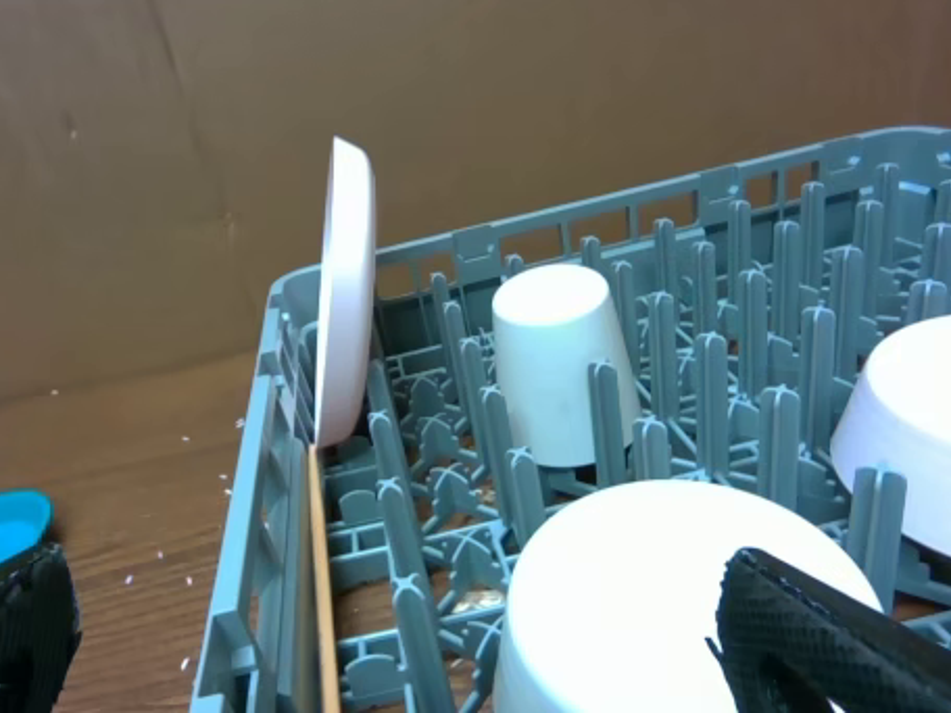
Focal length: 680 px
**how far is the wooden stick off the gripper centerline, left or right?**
4.5 centimetres left

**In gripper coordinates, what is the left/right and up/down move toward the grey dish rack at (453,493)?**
3.0 centimetres right; 15.3 centimetres down

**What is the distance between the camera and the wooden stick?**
36.3 centimetres

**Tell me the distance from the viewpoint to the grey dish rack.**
35.7 centimetres

